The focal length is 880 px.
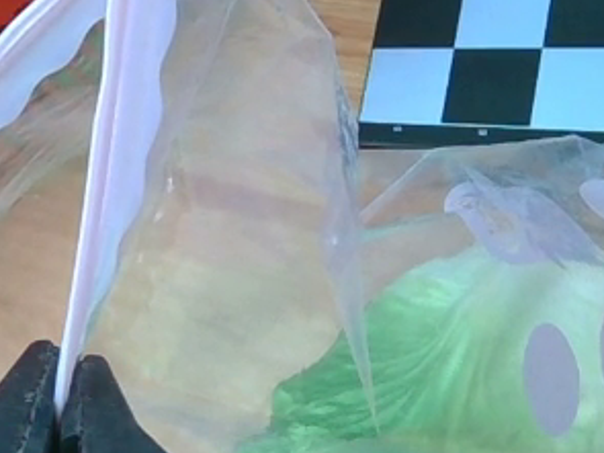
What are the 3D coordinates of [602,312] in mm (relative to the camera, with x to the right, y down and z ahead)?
(99, 30, 327)

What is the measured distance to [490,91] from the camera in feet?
1.31

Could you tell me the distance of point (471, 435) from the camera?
0.30 m

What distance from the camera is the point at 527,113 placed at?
39.3cm

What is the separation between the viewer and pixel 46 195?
0.50 metres

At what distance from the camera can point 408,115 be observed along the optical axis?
0.41 metres

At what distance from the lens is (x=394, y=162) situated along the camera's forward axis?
40.3 cm

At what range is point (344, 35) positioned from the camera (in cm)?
47.2

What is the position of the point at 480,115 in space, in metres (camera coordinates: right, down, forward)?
(0.071, -0.046, 0.398)

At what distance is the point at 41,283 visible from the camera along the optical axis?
481mm
